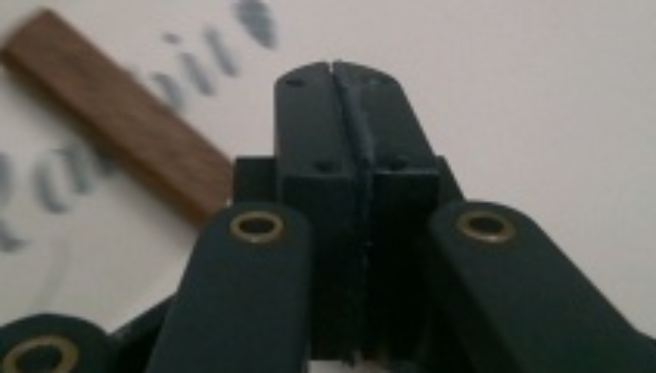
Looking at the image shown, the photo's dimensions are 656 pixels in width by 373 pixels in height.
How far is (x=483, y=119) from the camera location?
17.0cm

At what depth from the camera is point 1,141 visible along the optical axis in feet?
0.43

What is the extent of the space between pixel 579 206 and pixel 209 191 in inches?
3.57

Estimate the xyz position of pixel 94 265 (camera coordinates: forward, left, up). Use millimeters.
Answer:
(128, 45, -15)

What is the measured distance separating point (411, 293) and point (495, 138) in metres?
0.09

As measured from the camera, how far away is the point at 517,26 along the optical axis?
0.608 feet

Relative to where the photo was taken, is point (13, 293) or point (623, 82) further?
point (623, 82)

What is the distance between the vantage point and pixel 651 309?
0.539ft

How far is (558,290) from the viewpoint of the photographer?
67 millimetres

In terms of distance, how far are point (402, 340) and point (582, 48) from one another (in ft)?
0.43

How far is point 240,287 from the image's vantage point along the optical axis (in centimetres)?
6.5

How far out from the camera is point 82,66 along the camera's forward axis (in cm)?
13.4

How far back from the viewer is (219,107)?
149 mm

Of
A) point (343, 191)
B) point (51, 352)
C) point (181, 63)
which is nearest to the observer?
point (51, 352)

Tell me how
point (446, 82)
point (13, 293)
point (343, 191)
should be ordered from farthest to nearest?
point (446, 82) > point (13, 293) > point (343, 191)

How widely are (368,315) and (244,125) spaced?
0.07 meters

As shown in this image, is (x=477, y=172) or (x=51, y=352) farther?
(x=477, y=172)

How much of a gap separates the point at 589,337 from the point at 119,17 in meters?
0.12

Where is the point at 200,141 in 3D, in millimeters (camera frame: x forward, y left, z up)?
(135, 26, 9)

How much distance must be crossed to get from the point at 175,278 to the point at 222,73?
4.8 cm

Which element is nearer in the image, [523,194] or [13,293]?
[13,293]

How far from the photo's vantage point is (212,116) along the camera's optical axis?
14.7cm

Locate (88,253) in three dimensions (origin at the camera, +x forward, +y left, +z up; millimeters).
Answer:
(128, 46, -13)
